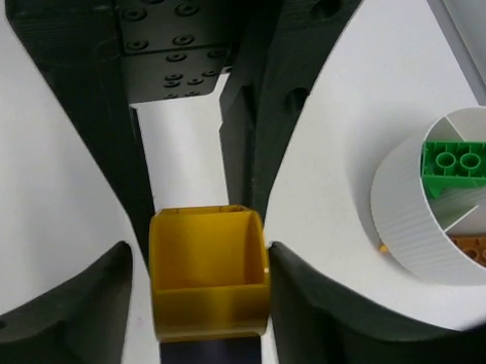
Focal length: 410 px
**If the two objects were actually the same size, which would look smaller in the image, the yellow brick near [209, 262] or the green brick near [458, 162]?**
The green brick

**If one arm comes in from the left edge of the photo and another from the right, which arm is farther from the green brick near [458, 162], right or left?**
Left

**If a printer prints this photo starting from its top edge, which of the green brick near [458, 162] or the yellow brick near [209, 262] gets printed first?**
The green brick

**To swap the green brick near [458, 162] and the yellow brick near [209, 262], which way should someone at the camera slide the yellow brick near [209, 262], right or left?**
Right

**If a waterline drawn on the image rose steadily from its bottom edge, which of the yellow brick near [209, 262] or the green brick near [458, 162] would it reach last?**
The green brick

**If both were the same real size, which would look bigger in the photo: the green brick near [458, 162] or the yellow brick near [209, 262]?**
The yellow brick

